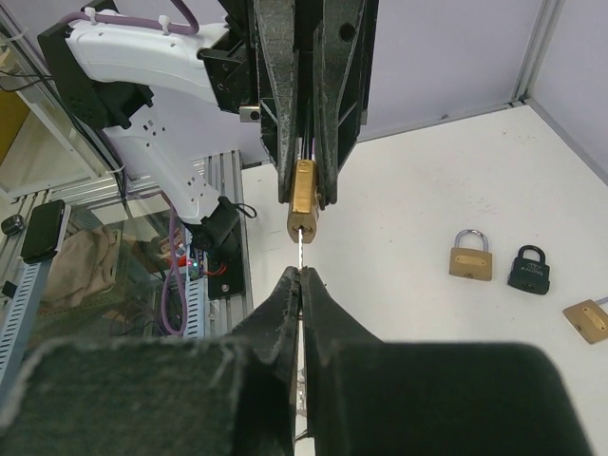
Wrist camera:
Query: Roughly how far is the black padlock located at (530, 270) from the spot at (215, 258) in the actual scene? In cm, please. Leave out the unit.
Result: 54.5
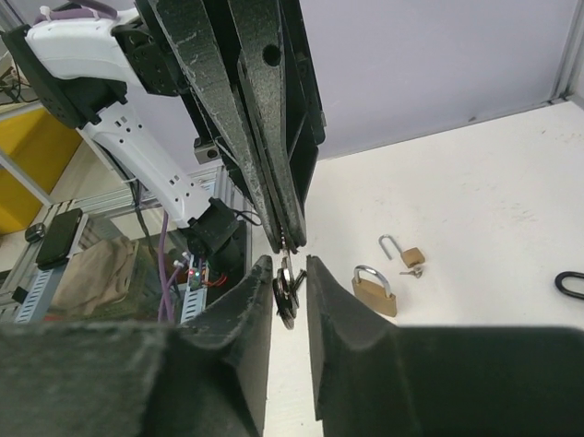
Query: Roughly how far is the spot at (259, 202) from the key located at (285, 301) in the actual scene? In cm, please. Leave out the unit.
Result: 4.3
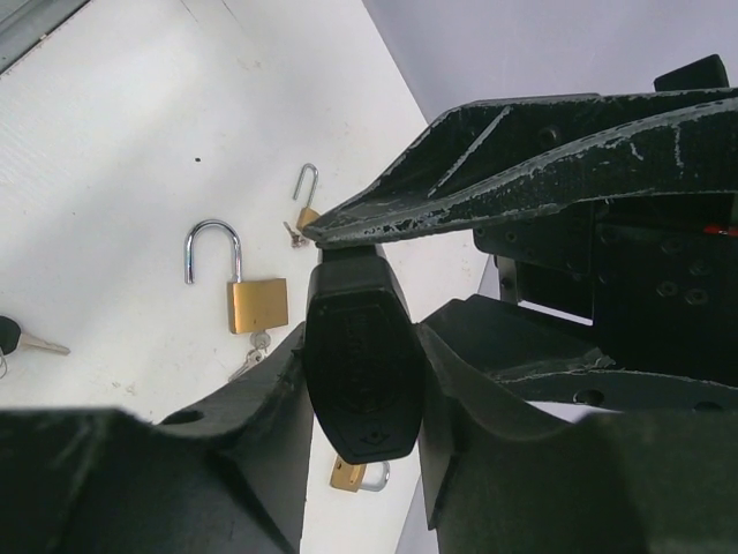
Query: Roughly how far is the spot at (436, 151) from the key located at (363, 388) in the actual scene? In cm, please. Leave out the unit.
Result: 8.7
